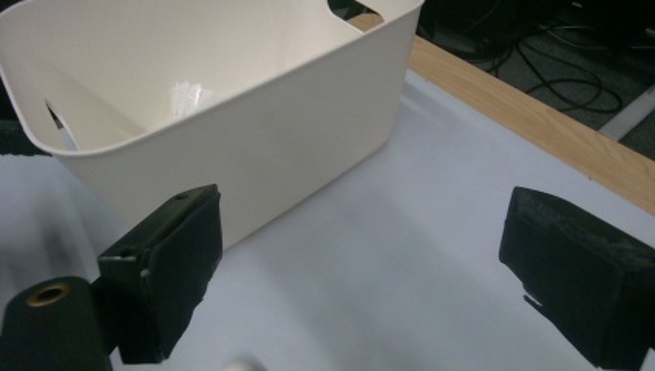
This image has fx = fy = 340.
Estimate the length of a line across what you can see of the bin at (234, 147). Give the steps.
Physical size ≈ 25.3 cm
Edges: (22, 124), (393, 124)
Apparent size = 393 - 22 = 371 px
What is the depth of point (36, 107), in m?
0.19
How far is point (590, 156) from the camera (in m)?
0.36
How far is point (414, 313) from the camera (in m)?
0.24
